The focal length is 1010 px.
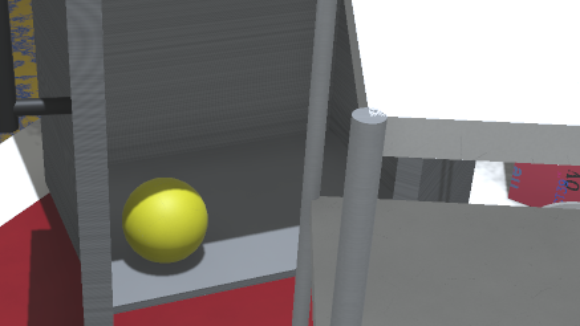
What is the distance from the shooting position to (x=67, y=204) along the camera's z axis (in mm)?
684

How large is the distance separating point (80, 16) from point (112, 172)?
375 mm

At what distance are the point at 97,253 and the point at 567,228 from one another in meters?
0.21

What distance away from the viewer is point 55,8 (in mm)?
612

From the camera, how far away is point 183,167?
77.8cm

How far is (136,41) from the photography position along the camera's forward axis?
0.73 m

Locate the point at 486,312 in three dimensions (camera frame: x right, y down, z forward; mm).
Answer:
(78, 59, 406)

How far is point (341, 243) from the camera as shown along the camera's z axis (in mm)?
254

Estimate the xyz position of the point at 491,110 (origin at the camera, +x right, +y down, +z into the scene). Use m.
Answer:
(0.048, -0.012, 0.245)

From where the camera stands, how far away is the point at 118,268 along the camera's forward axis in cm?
65.8

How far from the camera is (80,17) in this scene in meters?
0.40

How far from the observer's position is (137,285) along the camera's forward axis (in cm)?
64.3
